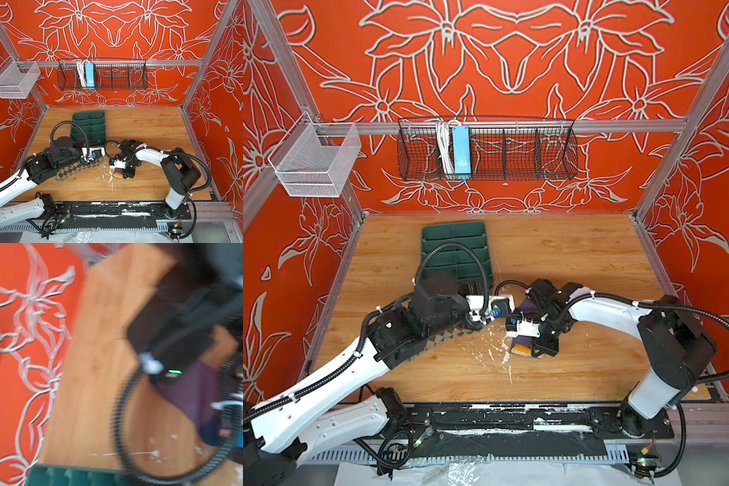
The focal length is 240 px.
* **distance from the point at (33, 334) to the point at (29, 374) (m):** 0.113
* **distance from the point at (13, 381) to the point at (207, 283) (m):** 0.588
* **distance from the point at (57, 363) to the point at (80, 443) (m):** 0.285
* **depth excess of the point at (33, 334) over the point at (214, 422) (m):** 0.334
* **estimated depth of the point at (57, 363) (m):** 0.741
